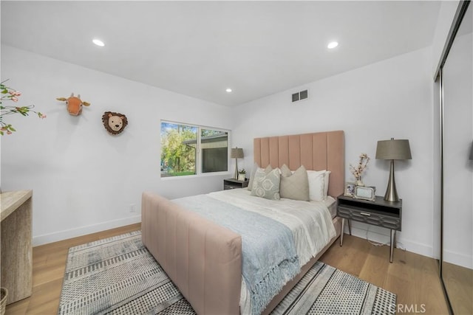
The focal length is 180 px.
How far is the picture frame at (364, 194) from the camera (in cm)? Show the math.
Edges: (353, 192), (375, 194)
True size ≈ 28.0 cm
Size in the image = √((375 - 353)² + (194 - 192)²) = 22 px
Depth = focal length · true size / size in the image = 180 · 28.0 / 22 = 229.1 cm
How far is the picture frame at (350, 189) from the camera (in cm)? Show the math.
Edges: (349, 181), (349, 196)
True size ≈ 20.2 cm
Size in the image = 196 - 181 = 15 px
Depth = focal length · true size / size in the image = 180 · 20.2 / 15 = 242.4 cm
